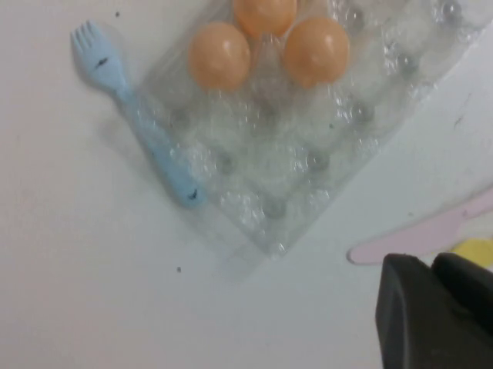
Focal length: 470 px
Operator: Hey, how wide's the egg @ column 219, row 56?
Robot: 45 millimeters
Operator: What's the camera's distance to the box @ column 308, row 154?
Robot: 360 millimeters
